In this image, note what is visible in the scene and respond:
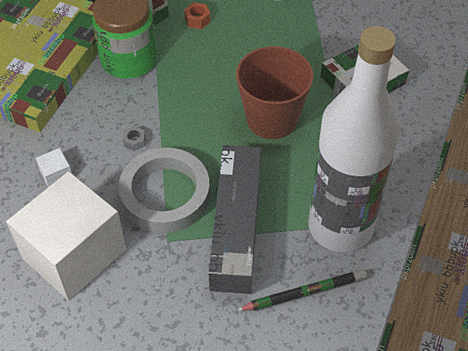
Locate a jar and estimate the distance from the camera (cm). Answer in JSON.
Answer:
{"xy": [124, 36], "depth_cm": 100.1}

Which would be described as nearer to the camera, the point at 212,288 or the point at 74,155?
the point at 212,288

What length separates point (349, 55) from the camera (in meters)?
1.053

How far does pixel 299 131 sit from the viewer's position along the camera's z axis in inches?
40.03

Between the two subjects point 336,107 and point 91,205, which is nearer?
point 336,107

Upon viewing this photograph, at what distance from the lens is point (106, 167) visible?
987 millimetres

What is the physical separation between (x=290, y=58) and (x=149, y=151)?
0.206 meters

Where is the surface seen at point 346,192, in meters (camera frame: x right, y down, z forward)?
(0.114, 0.017, 0.820)

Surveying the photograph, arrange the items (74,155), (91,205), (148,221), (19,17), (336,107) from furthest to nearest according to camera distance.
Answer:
1. (19,17)
2. (74,155)
3. (148,221)
4. (91,205)
5. (336,107)

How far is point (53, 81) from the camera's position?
102.8 cm

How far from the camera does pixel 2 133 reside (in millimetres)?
1018

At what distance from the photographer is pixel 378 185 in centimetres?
82.0

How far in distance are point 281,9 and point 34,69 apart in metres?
0.352

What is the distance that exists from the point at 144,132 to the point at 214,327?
27.0 centimetres

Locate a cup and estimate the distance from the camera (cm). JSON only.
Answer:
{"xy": [273, 84], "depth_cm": 102.3}

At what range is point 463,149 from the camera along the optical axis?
6.852ft

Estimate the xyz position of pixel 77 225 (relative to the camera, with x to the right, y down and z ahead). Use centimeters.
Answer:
(-16.3, 5.2, 84.4)

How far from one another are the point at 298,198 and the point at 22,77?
38.6 cm

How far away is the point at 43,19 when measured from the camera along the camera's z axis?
3.584 feet
